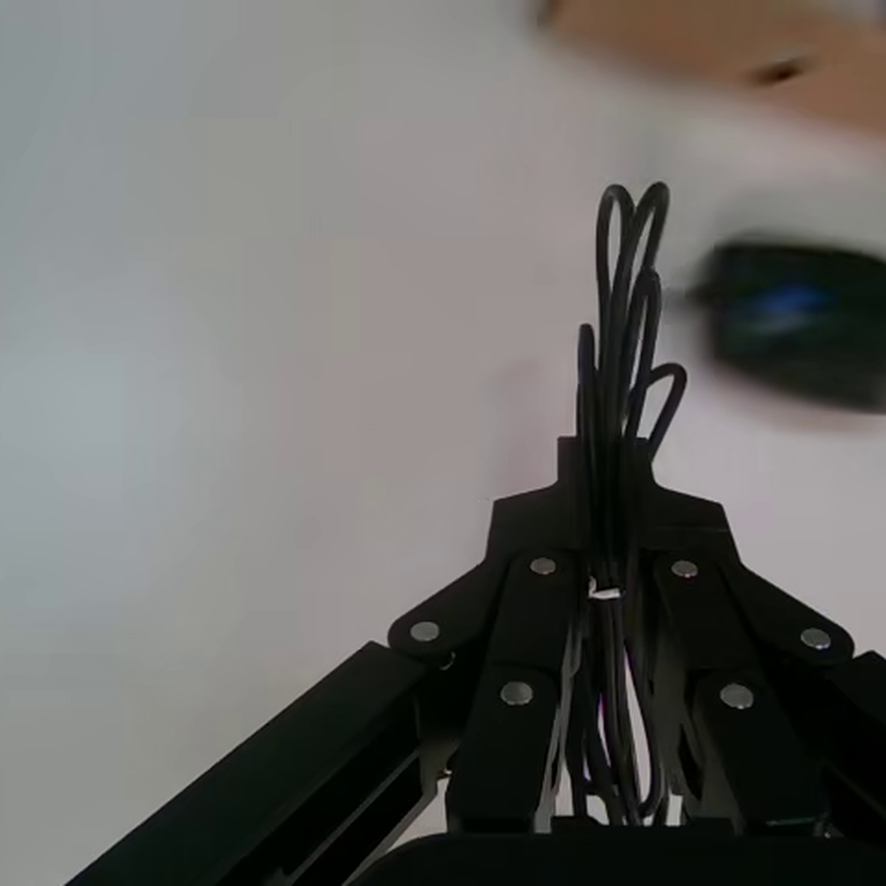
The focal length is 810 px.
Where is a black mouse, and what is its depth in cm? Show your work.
Pixel: (826, 331)
Edges: (804, 393), (837, 249)
Size in the image = √((837 − 804)² + (393 − 249)²) = 148 px
Real size ≈ 5.4 cm
Depth = focal length × real size / size in the image = 810 × 5.4 / 148 = 29.6 cm
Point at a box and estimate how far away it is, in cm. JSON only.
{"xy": [881, 65], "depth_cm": 28.9}
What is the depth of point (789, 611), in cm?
10.6
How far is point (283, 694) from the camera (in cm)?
22.1
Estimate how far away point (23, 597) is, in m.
0.206
